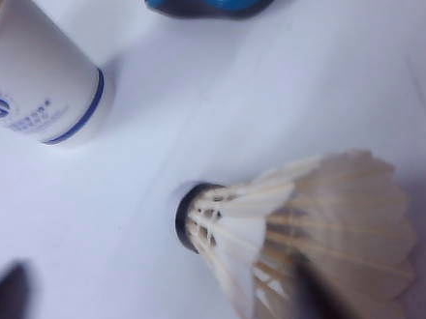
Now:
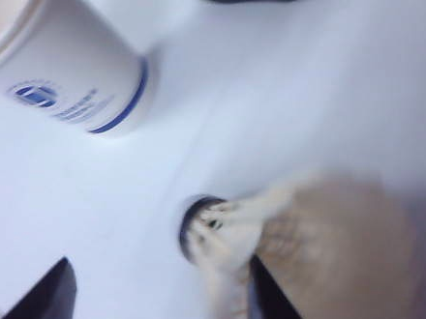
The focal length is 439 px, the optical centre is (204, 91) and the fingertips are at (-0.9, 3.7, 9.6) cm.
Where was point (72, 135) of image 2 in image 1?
[27, 145]
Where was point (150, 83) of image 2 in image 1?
[106, 94]
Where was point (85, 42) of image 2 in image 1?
[40, 54]
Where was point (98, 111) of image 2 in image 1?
[52, 122]
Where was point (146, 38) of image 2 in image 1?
[105, 50]
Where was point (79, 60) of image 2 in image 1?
[34, 72]
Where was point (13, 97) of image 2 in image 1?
out of view
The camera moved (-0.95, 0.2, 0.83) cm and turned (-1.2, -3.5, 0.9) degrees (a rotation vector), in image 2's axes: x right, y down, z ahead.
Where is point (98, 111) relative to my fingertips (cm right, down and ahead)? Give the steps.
Same point in image 1: (52, 122)
Lens distortion: small, but there's too little parallax to triangulate reliably
Estimated depth ≈ 23.0 cm
Right of the camera = (x - centre x) × depth / focal length = (98 - 204) × 23.0 / 439 = -5.6 cm
Down from the camera = (y - centre y) × depth / focal length = (111 - 91) × 23.0 / 439 = 1.0 cm
From the fingertips = (right, down, depth) - fingertips = (-5.6, 1.0, 23.0) - (-0.9, 3.7, 9.6) = (-4.7, -2.7, 13.4) cm
Between the fingers? no
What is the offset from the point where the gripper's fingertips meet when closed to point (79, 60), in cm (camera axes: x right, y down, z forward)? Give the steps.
Same point in image 1: (34, 72)
Lens distortion: small
With the camera's turn undone = (34, 72) rotated by (1.2, 3.5, -0.9) degrees = (64, 66)
Shift in x = 64 - 79 = -15 px
Pixels from centre = 64 - 204 = -140 px
Depth = (focal length × move right - pixels from centre × move ahead) / shift = (439 × (-0.95) - (-140) × 0.83) / (-15) = (-417.05 - (-116.2)) / (-15) = -300.85 / (-15) = 20.1 cm
Right of the camera = (x - centre x) × depth / focal length = (79 - 204) × 20.1 / 439 = -5.7 cm
Down from the camera = (y - centre y) × depth / focal length = (60 - 91) × 20.1 / 439 = -1.4 cm
From the fingertips = (right, down, depth) - fingertips = (-5.7, -1.4, 20.1) - (-0.9, 3.7, 9.6) = (-4.8, -5.1, 10.5) cm
Between the fingers? no
